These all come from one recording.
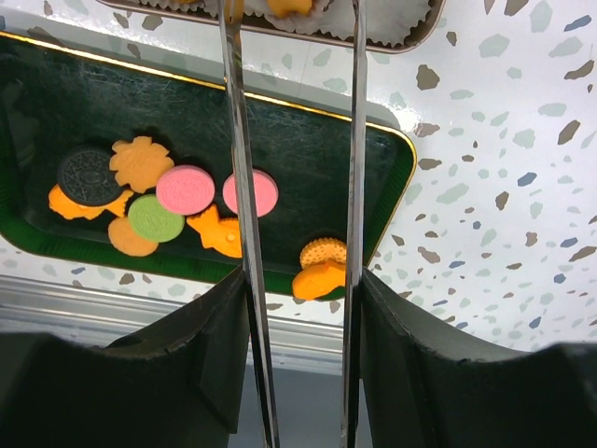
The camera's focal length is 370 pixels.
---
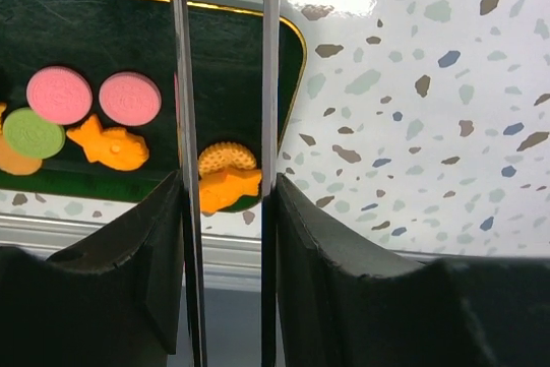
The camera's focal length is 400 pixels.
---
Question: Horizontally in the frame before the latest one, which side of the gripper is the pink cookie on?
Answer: left

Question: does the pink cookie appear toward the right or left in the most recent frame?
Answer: left

